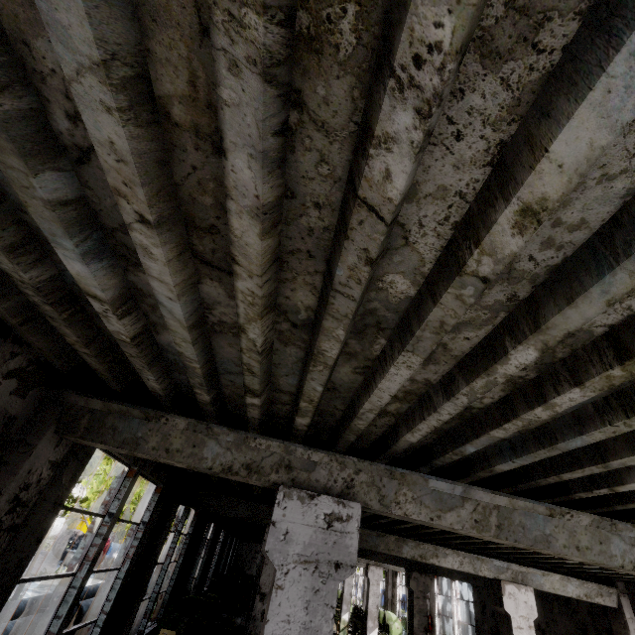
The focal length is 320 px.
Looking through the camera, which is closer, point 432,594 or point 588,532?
point 588,532

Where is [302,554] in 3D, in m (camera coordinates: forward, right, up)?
(2.83, -0.14, -2.11)

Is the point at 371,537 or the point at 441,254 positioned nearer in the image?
the point at 441,254

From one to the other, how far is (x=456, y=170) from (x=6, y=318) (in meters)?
3.47

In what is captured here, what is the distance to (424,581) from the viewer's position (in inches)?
494

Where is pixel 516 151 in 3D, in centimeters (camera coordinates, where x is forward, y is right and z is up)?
(108, 68, 57)

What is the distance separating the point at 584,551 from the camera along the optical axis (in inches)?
129

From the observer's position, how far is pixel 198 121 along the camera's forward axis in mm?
1257

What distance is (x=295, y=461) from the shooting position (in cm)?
330

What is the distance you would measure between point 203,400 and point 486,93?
10.7 feet

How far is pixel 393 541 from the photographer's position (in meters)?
8.12

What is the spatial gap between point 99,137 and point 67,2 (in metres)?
0.39

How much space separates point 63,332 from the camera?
8.66 feet

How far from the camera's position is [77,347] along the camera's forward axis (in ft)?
9.29

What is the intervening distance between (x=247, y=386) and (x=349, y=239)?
6.18 ft

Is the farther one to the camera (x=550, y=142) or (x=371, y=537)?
(x=371, y=537)

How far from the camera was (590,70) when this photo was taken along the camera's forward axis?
0.84m

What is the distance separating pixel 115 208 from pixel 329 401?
2346mm

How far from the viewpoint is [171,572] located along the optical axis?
10.8 m

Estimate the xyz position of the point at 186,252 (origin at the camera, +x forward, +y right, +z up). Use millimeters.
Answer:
(1811, -750, 371)

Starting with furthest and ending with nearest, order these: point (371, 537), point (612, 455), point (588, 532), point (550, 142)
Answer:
point (371, 537) → point (588, 532) → point (612, 455) → point (550, 142)

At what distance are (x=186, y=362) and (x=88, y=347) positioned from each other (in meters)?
0.95

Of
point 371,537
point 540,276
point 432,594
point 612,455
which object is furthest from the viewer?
point 432,594
